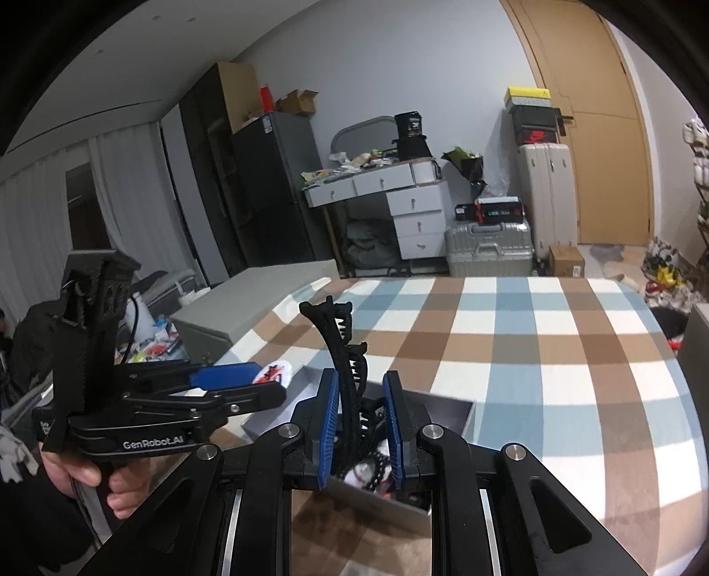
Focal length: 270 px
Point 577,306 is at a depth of 33 centimetres.
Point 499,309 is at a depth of 40 centimetres.
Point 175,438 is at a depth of 10 centimetres.
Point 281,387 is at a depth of 17 centimetres.
